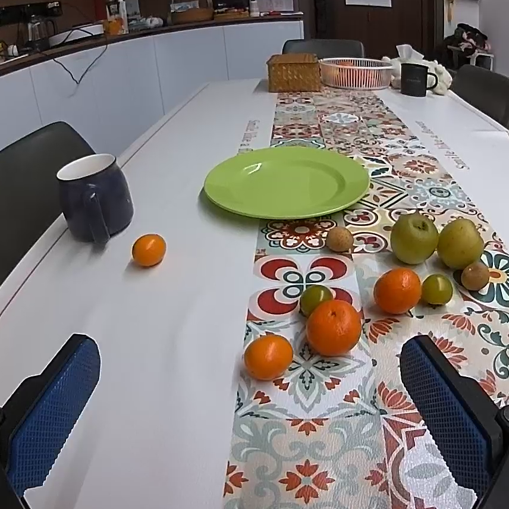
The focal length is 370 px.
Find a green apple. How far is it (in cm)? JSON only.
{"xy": [414, 236], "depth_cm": 31.5}
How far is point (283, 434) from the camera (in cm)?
21.0
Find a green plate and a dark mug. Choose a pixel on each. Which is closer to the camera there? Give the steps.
Green plate: at (275, 182), depth ~ 50.4 cm
Dark mug: at (93, 188), depth ~ 38.5 cm
Comparison: 38.5 < 50.4
Closer: dark mug
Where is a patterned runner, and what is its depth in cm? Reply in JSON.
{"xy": [341, 494], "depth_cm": 17.0}
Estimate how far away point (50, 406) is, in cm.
7.5
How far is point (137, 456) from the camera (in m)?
0.200
